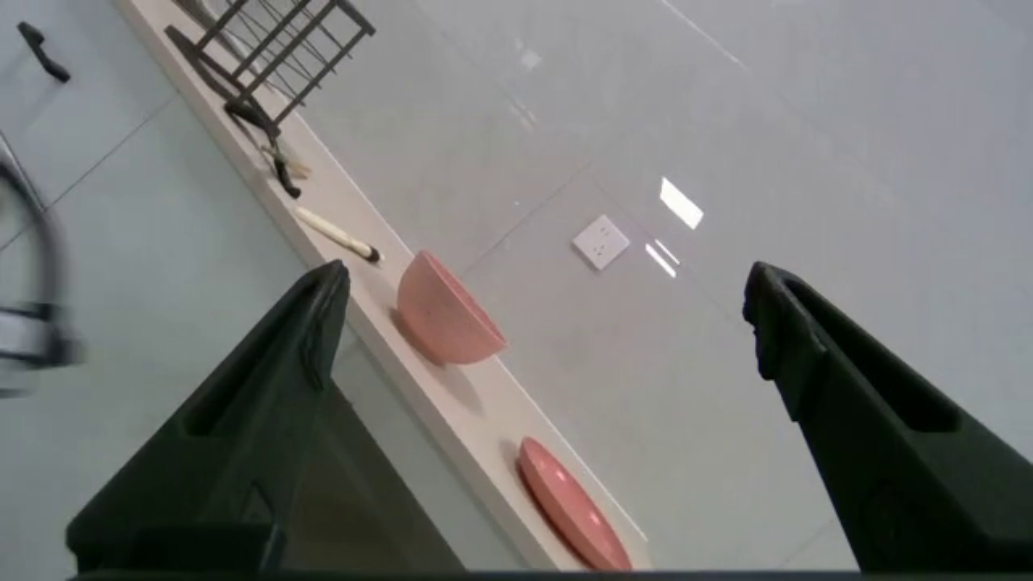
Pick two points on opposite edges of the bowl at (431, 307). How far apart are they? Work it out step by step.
Physical size: about 12.8 cm
Edge pixels: (402, 273), (477, 362)
Size in pixels = sqrt((477 - 402)^2 + (362 - 273)^2) = 116 px
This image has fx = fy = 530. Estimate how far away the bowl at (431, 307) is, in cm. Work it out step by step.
Distance = focal length * physical size / size in pixels = 530 * 12.8 / 116 = 58.5 cm
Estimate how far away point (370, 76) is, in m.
1.32
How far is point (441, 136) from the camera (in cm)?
123.5
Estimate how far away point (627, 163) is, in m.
1.11
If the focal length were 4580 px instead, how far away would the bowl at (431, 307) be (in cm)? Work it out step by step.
Distance = focal length * physical size / size in pixels = 4580 * 12.8 / 116 = 505.4 cm
